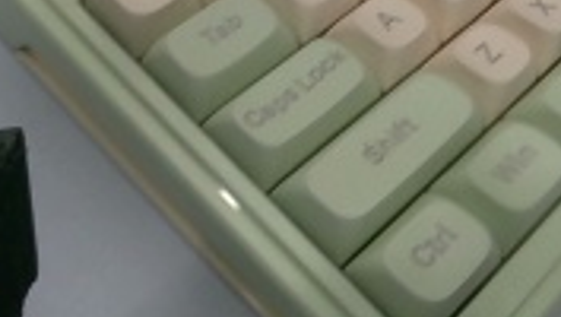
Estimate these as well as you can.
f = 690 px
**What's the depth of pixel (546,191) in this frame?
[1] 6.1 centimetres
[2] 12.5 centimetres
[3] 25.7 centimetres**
[2] 12.5 centimetres

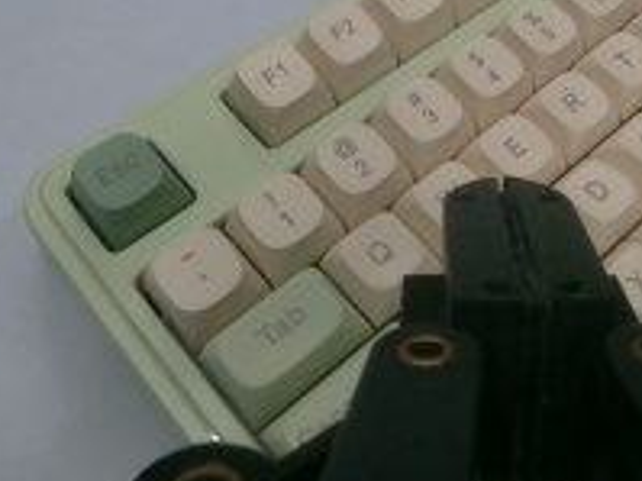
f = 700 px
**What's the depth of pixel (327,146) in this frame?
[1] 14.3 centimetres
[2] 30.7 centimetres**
[1] 14.3 centimetres

